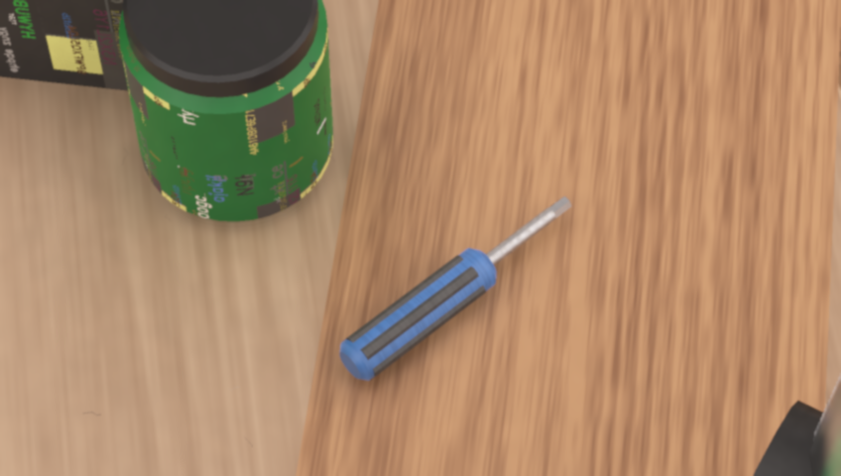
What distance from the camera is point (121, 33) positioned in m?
0.944

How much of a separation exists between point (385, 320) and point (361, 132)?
0.114m

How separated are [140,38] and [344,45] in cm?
16.0

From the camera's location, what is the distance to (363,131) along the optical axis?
3.383ft

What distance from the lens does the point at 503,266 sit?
994 mm

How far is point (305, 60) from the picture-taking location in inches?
36.79

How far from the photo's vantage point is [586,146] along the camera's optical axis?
1.027m

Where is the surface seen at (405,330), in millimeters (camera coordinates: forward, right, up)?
(955, -7, -40)

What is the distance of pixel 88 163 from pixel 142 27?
119 millimetres

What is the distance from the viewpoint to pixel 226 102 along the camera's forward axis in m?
0.924

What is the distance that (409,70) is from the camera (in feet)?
3.441

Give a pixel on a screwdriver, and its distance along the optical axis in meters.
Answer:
[433,301], 0.960 meters

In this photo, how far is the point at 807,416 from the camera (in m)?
0.712

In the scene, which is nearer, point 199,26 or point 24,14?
point 199,26

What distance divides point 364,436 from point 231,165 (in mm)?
131

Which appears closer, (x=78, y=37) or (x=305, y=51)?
(x=305, y=51)

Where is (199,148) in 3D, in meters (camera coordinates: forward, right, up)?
(0.950, -0.095, 0.039)

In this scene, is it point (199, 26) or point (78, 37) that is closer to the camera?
point (199, 26)
